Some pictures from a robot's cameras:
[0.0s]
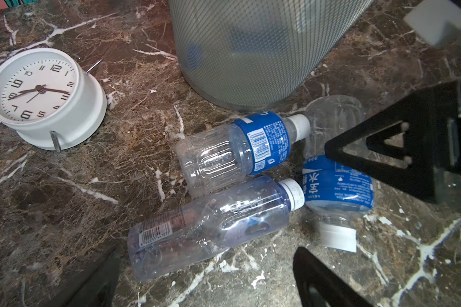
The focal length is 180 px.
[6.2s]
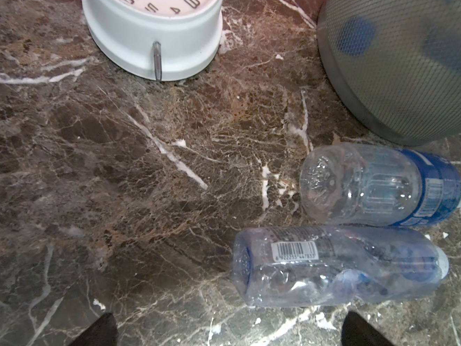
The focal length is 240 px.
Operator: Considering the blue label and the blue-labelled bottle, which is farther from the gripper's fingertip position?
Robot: the blue label
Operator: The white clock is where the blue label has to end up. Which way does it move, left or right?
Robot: left
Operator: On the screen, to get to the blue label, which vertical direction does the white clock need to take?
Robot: down
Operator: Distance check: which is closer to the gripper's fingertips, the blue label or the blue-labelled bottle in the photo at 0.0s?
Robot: the blue-labelled bottle
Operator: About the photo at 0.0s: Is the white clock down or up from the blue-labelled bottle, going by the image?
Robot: up
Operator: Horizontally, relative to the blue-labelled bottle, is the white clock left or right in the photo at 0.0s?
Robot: left
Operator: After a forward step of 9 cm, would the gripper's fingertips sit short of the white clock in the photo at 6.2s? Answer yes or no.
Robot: yes
